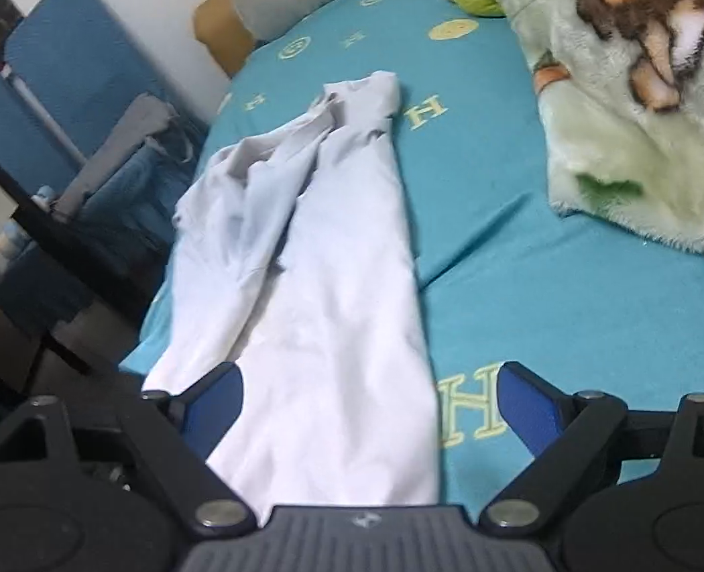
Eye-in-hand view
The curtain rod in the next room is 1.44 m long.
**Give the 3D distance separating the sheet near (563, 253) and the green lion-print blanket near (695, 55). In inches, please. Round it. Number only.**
6

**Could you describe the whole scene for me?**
A white garment is laid out on a bed covered with a turquoise sheet that has yellow letters and round designs. A fluffy blanket with a brown animal picture lies to the right, and dark furniture with some fabric on it is to the left. The two gripper jaws reach in from the bottom of the view.

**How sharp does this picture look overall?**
Slightly soft and grainy

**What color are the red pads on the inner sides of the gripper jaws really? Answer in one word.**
Blue

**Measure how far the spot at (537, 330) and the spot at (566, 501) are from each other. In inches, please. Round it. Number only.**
9

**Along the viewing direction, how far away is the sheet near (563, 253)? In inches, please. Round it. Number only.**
11

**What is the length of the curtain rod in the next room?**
The curtain rod in the next room is 1.44 m long.

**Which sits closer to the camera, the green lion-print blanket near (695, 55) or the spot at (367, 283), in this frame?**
green lion-print blanket near (695, 55)

